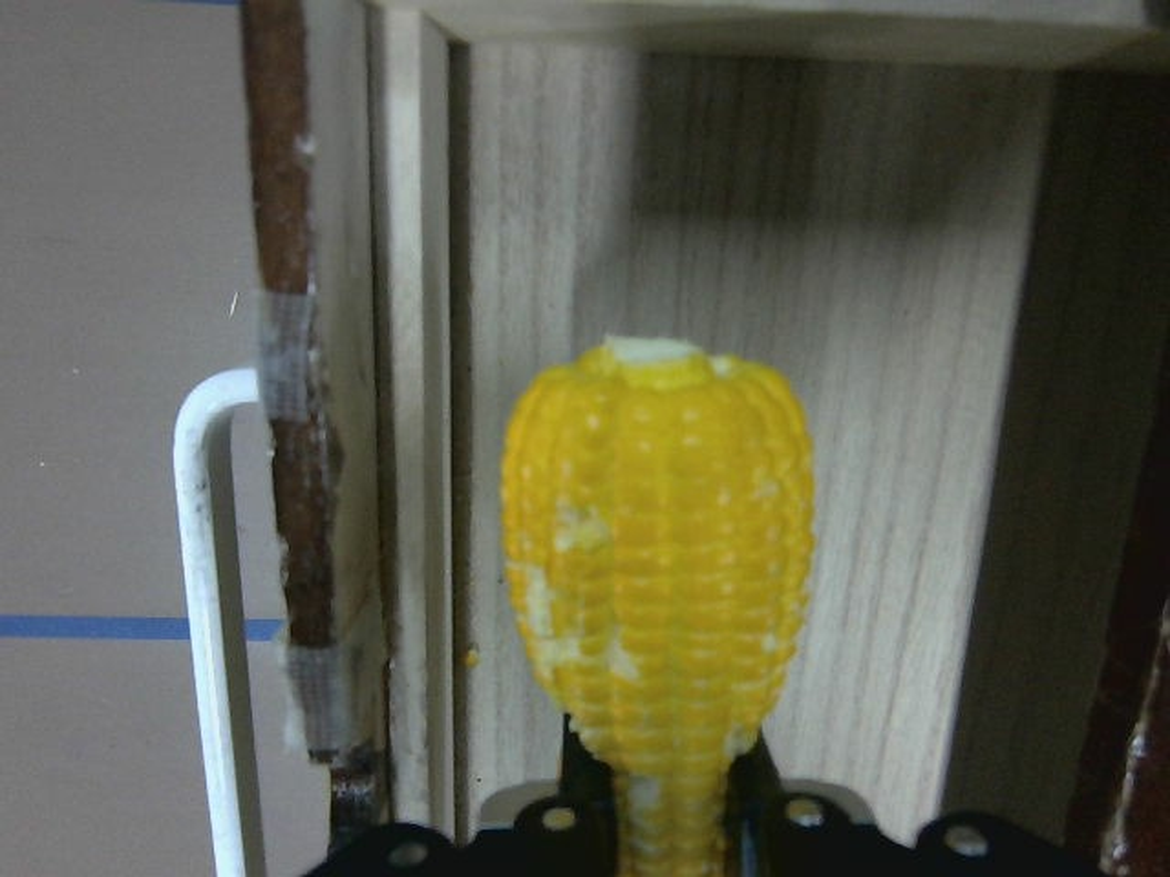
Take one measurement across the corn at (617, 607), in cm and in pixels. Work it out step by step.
True span ≈ 4.4 cm
Edge pixels: (514, 607), (803, 607)
Span in pixels = 803 - 514 = 289 px
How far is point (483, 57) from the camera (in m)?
0.185
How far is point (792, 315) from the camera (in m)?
0.205
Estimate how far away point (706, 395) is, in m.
0.122
